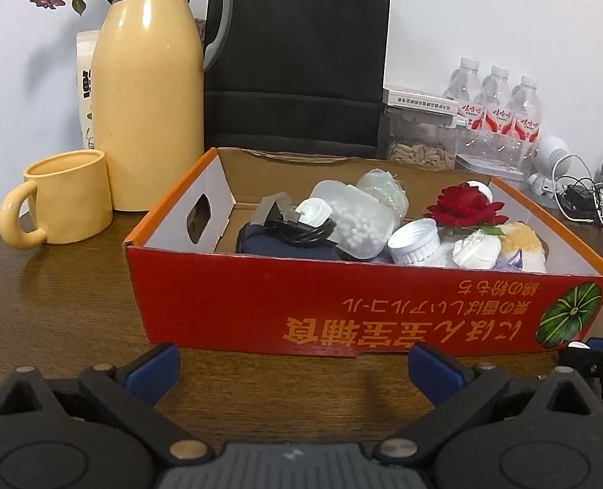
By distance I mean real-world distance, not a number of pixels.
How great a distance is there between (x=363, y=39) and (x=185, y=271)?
16.18 inches

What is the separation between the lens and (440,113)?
1.406ft

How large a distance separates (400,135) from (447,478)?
48.8cm

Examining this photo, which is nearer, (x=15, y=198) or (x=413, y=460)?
(x=413, y=460)

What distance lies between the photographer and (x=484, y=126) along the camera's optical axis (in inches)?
20.92

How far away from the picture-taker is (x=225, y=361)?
203 mm

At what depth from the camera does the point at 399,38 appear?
1.708 ft

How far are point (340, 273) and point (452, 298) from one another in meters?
0.068

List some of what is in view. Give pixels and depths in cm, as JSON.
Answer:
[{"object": "yellow thermos", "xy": [151, 95], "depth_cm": 33.6}, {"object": "red cardboard box", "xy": [345, 306], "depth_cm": 18.9}]

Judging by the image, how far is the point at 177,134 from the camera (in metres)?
0.374

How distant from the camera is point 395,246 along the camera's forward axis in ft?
0.862

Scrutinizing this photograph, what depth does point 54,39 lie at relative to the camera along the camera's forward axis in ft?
1.663

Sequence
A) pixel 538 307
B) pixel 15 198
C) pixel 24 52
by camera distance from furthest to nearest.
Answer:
pixel 24 52 > pixel 15 198 > pixel 538 307

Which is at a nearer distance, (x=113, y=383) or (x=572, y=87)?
(x=113, y=383)

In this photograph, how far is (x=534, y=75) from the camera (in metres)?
0.523

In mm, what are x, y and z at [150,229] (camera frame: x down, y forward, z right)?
(-10, 202, -90)

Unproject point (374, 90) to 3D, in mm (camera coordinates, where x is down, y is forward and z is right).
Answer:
(-213, 456, 101)

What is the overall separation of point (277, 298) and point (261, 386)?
52 millimetres
